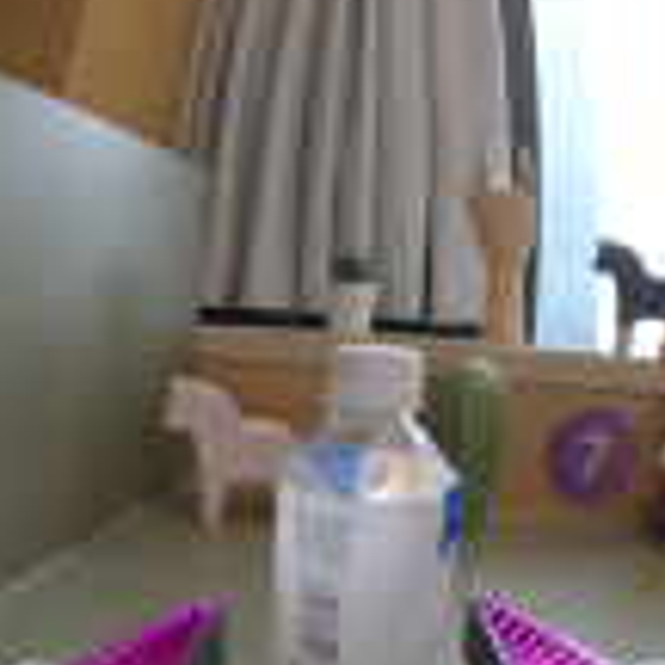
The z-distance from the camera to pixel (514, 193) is 27 in.
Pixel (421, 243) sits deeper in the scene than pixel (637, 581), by 19 in.
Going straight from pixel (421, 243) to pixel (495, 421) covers 18 in.
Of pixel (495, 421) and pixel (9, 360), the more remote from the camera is pixel (495, 421).
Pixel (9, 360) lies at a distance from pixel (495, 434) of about 18 in.
